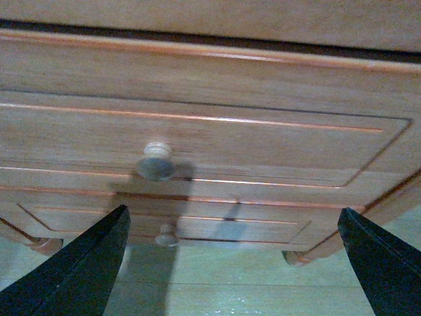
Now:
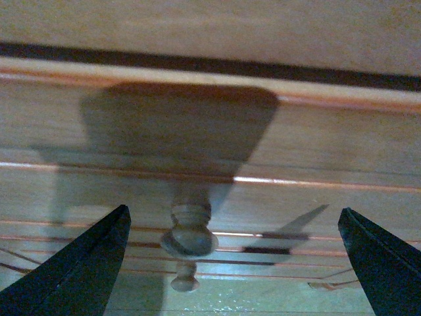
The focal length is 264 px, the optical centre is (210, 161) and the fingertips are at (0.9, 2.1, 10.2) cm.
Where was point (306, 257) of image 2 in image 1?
[258, 207]
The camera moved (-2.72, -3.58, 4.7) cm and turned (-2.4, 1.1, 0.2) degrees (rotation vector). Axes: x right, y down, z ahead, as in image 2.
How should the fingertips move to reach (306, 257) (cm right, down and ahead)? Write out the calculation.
Same point in image 1: (258, 207)
Lens distortion: small
Corrected for the turn = (258, 207) rotated by (2.4, -1.1, -0.2) degrees = (253, 195)
Disparity in y = 195 - 257 = -62 px
Pixels from centre = 195 - 161 = 34 px
Depth = (focal length × move down - pixels from centre × move ahead) / disparity = (264 × (-3.58) - 34 × 4.7) / (-62) = (-945.12 - 159.8) / (-62) = -1104.92 / (-62) = 17.8 cm
Right of the camera = (x - centre x) × depth / focal length = (306 - 210) × 17.8 / 264 = 6.5 cm
Down from the camera = (y - centre y) × depth / focal length = (257 - 161) × 17.8 / 264 = 6.5 cm
From the fingertips = (right, down, depth) - fingertips = (6.5, 6.5, 17.8) - (0.9, 2.1, 10.2) = (5.6, 4.4, 7.6) cm
If I closed now, would that point be between the fingertips? no
